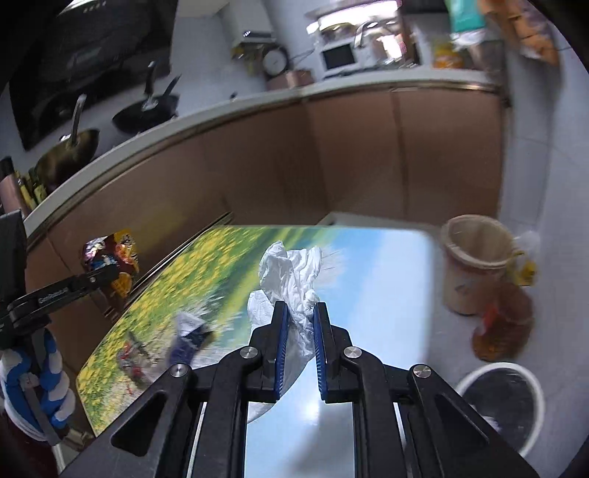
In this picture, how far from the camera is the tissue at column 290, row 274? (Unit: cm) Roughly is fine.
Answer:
14 centimeters
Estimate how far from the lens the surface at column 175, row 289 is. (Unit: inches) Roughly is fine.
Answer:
17 inches
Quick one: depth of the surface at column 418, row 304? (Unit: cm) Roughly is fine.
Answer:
26 centimeters
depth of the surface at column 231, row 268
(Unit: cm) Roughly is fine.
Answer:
44 centimeters
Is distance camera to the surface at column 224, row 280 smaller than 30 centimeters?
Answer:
No
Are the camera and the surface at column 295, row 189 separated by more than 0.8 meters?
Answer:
Yes
